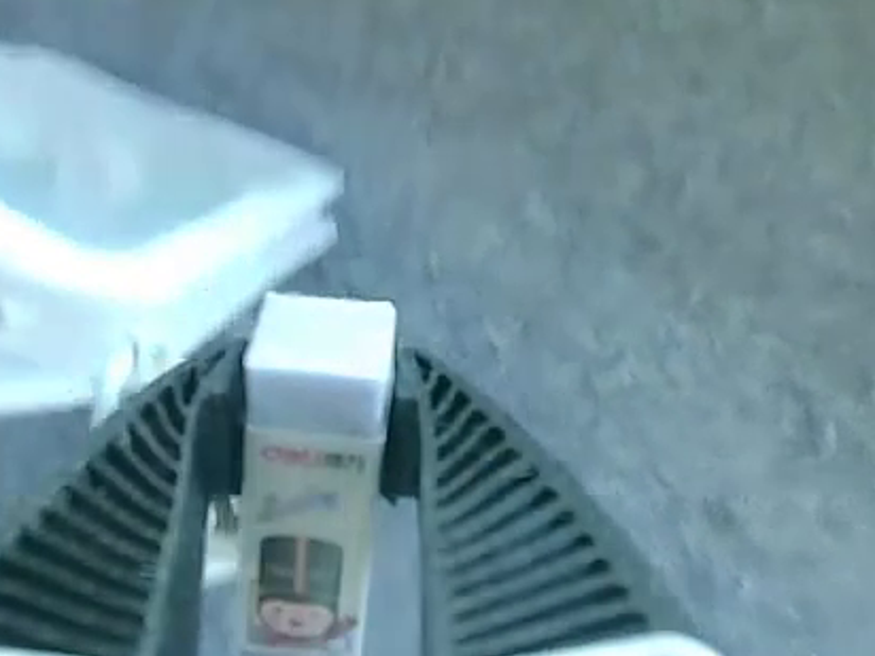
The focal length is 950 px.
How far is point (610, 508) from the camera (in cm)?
28.8
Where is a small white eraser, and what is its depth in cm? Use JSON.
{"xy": [313, 472], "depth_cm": 12.0}
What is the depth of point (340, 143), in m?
0.345
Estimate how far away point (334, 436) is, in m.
0.118
